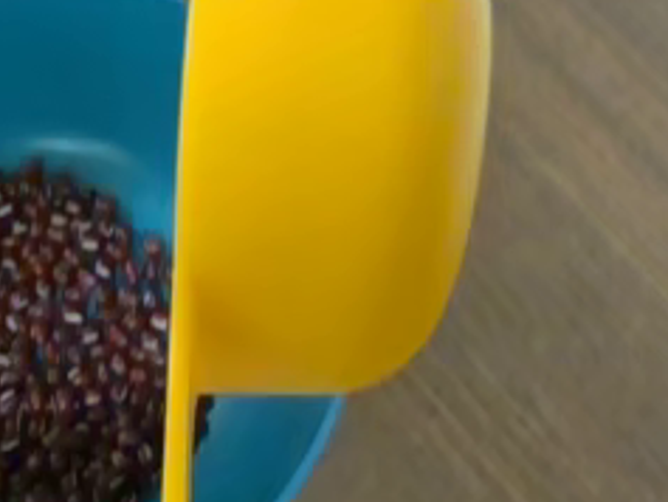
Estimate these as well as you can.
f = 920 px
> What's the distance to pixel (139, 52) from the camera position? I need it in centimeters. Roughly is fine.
Around 24cm.
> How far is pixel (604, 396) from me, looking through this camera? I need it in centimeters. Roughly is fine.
Around 33cm.
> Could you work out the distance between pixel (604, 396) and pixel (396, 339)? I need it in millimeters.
Around 251mm.
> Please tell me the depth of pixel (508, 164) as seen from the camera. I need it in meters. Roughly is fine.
Around 0.36m.
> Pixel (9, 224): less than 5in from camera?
No.
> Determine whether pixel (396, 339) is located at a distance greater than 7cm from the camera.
Yes.
